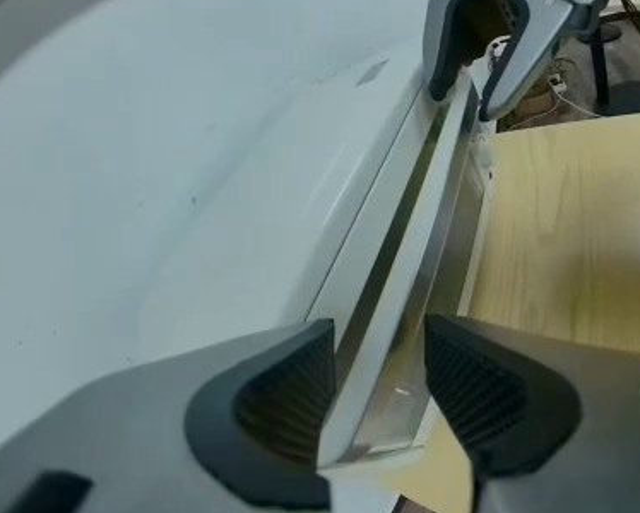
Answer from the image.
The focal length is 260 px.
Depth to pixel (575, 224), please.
~240 millimetres

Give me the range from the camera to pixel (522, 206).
~306 millimetres

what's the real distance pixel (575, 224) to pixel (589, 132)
~199 millimetres

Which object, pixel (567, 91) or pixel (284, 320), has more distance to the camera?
Pixel (567, 91)

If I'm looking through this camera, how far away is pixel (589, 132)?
~253 millimetres

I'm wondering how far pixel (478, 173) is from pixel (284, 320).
~305 millimetres

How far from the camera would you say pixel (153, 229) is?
~314 millimetres

